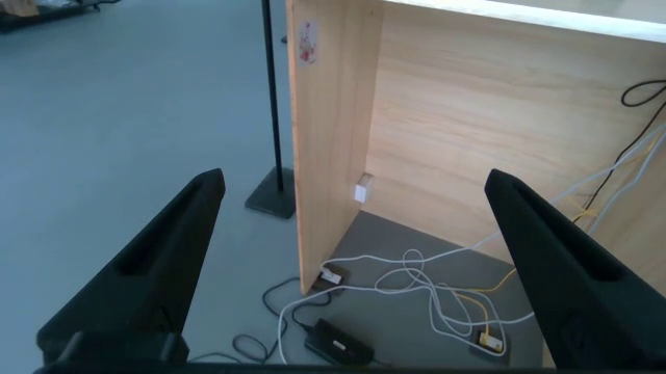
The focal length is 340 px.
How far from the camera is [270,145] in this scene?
173.2 cm

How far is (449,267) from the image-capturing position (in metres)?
1.232

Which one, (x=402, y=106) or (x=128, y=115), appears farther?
(x=128, y=115)

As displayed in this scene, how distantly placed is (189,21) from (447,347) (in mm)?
3070

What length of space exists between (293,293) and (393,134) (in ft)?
2.070

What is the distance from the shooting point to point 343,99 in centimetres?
88.6

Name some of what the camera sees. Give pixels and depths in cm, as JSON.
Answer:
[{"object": "floor", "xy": [126, 124], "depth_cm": 186.0}]

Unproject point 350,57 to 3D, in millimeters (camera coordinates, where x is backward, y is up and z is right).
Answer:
(-836, 330, 42)

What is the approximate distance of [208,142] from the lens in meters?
1.751

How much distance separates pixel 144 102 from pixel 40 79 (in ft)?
2.599

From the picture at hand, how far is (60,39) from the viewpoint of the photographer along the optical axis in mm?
2598

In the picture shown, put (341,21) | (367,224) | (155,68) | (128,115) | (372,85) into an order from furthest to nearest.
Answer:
1. (155,68)
2. (128,115)
3. (367,224)
4. (372,85)
5. (341,21)

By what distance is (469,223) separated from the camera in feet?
4.043

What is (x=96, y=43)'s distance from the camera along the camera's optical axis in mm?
2574

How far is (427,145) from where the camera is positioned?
111.8cm

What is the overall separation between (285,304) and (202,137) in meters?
1.057

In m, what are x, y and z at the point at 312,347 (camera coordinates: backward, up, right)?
(-1.005, -0.452, -0.059)

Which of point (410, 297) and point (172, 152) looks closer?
point (410, 297)
